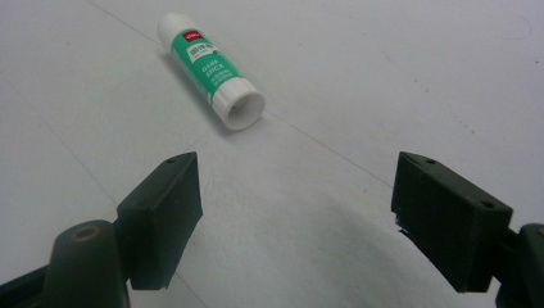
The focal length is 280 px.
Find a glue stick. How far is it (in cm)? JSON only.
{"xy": [235, 99], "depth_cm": 14.2}
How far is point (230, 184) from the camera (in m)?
0.143
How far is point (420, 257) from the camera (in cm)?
11.9
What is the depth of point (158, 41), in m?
0.212
